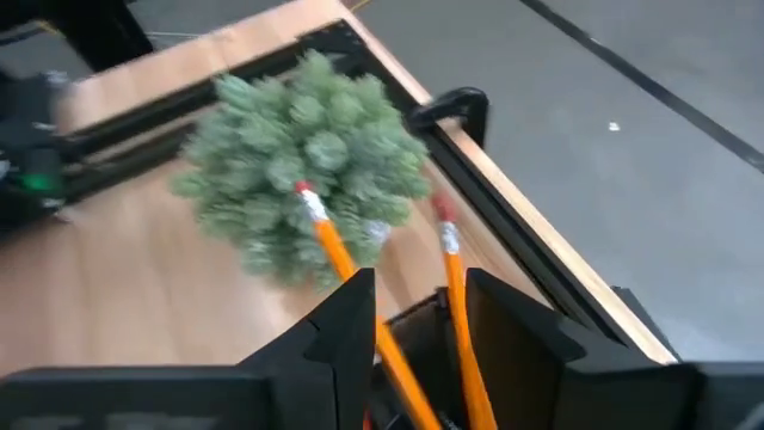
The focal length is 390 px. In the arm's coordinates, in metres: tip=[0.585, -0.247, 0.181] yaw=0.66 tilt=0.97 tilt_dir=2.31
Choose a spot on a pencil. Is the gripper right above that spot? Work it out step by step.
Pencil: at (394, 360)
Spot straight below the gripper: (432, 363)
Offset right in the image ≈ -0.017 m
Offset up in the image ≈ -0.001 m
Image right, in the arm's axes = (cos(yaw), sin(yaw)) = (cos(0.66), sin(0.66)) = (0.790, 0.613)
Image up, in the arm's axes = (-sin(yaw), cos(yaw)) = (-0.613, 0.790)
Move = offset right × image right + offset up × image up = -0.017 × (0.790, 0.613) + (-0.001) × (-0.613, 0.790) = (-0.013, -0.011) m
New position = tip + move = (0.585, -0.247) + (-0.013, -0.011) = (0.572, -0.258) m
Distance to move = √((-0.013)² + (-0.011)²) = 0.017 m
Lined up (within 0.02 m)? 0.017 < 0.02, so yes
